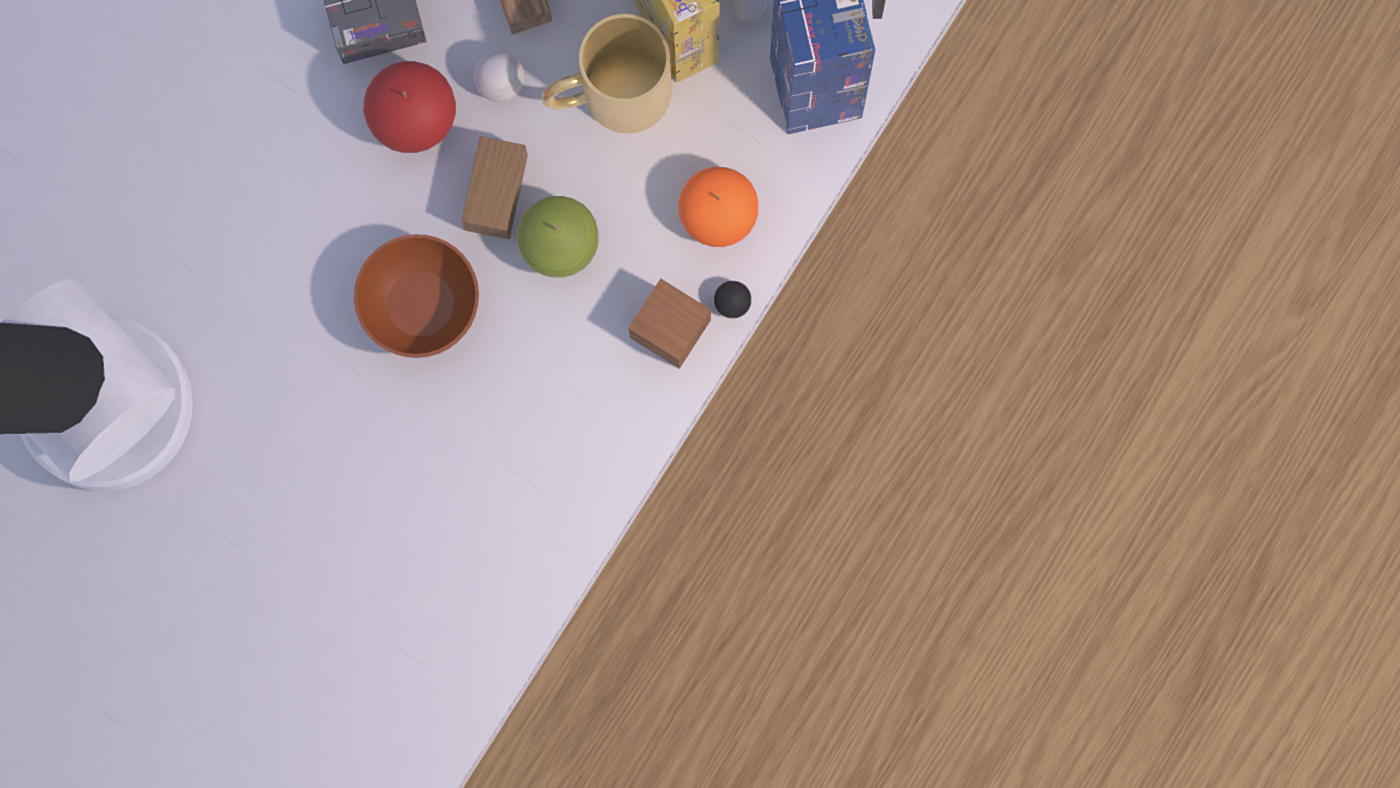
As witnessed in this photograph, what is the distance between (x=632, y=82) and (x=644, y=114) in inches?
2.56

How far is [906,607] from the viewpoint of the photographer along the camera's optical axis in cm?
326.4

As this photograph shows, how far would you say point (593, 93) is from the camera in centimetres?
254.3

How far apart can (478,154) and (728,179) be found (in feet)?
0.695

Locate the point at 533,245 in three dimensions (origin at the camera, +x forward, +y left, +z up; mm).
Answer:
(2565, 138, 123)

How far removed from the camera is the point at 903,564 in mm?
3271

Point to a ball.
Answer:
(499, 76)

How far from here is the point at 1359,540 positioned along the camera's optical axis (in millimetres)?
3273

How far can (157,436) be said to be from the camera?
2.564 meters

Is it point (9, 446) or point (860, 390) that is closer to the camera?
point (9, 446)

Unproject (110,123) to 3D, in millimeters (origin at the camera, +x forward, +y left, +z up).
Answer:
(2641, 502, 230)

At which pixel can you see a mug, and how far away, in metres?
(620, 75), 2.641 metres

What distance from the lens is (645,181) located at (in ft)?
8.633

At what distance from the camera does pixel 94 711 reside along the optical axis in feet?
8.414

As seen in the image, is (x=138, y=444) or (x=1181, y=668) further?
(x=1181, y=668)

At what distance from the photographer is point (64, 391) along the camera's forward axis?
2.335 m

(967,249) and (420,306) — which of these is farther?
(967,249)

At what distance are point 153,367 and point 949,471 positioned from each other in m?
1.087

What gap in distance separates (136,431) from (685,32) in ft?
1.788
